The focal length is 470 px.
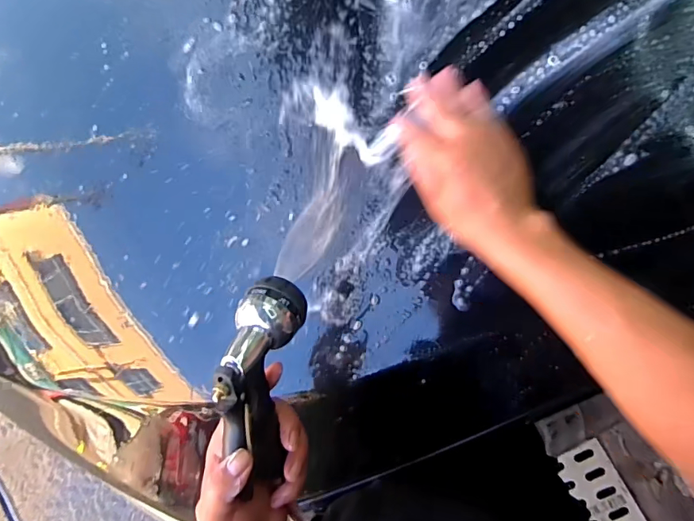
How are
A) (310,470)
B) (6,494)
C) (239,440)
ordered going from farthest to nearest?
(6,494) > (310,470) > (239,440)

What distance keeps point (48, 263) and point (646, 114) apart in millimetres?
1490

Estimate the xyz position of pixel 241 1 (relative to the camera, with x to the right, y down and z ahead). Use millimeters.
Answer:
(-117, -287, 523)

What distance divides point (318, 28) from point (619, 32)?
0.969ft

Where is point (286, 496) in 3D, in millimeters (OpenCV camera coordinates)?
(-54, 210, 420)

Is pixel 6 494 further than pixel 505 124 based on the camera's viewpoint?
Yes

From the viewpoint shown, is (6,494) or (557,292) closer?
(557,292)

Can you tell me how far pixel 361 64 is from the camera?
49.8cm

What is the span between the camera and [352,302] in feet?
1.710

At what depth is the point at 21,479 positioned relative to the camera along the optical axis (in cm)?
167.8

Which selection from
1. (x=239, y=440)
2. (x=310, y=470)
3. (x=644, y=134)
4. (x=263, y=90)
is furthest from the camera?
(x=310, y=470)

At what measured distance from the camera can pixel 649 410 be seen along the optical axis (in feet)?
1.131

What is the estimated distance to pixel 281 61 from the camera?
20.46 inches

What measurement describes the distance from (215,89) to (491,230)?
35.1cm

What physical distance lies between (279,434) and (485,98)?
37.4 cm

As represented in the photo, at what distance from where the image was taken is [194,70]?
1.792 feet

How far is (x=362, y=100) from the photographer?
50.1cm

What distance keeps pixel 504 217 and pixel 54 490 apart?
1.927 meters

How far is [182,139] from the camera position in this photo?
1.859 ft

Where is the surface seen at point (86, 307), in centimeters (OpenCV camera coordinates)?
(-80.6, 14.6, 145.6)

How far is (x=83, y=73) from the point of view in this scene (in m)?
1.984

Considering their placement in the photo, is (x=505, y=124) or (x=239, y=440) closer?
(x=239, y=440)

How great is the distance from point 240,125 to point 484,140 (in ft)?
0.906
